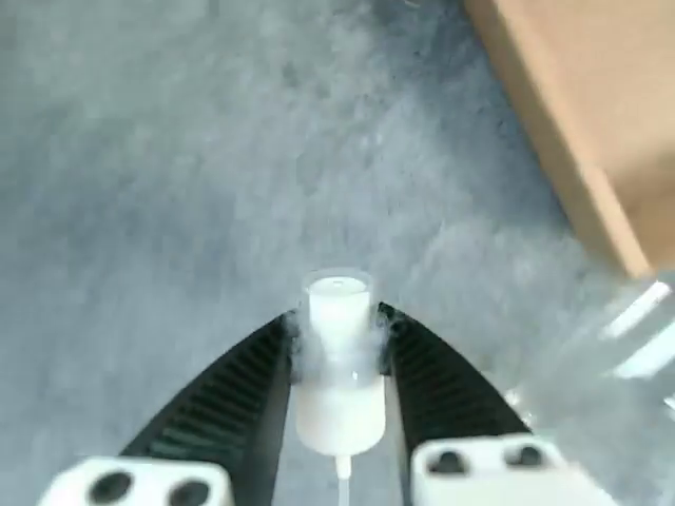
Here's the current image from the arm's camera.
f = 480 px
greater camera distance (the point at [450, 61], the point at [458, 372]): The point at [450, 61]
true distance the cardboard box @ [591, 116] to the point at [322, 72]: 3 inches
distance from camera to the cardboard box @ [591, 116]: 6 inches
